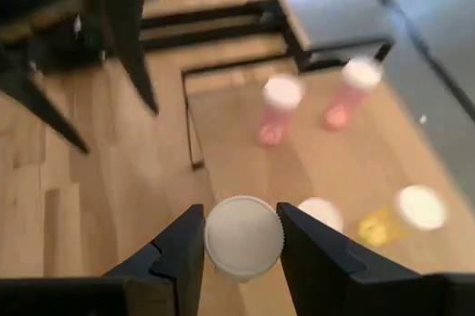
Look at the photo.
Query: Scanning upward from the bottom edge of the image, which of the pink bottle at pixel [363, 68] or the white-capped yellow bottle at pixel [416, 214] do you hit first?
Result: the white-capped yellow bottle
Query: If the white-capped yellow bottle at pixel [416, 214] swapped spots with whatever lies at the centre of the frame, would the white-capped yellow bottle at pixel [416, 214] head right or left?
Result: left
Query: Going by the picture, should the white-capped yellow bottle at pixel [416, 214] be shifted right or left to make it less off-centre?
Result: left
